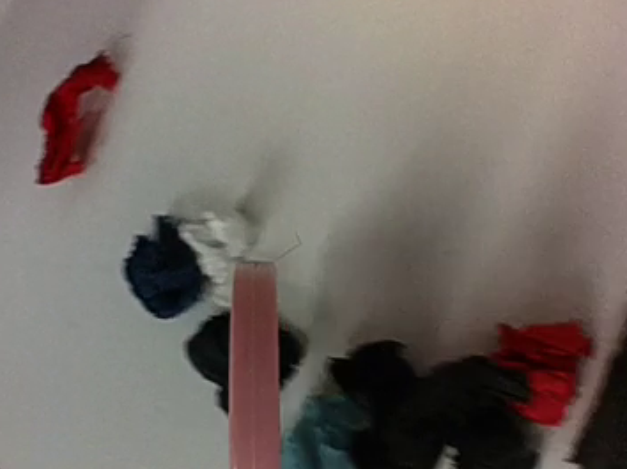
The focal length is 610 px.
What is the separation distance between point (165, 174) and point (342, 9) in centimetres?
12.8

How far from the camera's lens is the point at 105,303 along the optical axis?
317 mm

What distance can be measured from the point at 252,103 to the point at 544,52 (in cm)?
14.7

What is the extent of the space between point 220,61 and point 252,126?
49 mm

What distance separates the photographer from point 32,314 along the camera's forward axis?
33.7cm

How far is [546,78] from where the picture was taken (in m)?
0.255

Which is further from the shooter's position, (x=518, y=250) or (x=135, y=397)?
(x=135, y=397)

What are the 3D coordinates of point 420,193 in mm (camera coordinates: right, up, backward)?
(47, 18, -265)

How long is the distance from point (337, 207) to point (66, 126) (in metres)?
0.177

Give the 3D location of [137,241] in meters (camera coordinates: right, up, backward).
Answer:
(-0.091, -0.003, -0.307)

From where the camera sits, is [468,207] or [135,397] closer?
[468,207]

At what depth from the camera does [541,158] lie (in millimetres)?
248

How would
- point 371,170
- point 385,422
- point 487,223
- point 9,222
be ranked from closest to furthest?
point 385,422, point 487,223, point 371,170, point 9,222

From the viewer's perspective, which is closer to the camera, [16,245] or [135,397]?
[135,397]

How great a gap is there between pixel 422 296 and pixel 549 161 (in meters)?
0.080

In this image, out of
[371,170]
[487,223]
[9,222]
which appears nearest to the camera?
[487,223]

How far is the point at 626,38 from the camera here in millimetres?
244

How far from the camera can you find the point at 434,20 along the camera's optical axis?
282 mm

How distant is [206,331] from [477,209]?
0.133 metres

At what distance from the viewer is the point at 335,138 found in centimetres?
28.7

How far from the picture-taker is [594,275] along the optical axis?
0.749 feet

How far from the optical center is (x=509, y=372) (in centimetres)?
19.8

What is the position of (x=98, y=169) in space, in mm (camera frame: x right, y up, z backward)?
(-126, 40, -342)
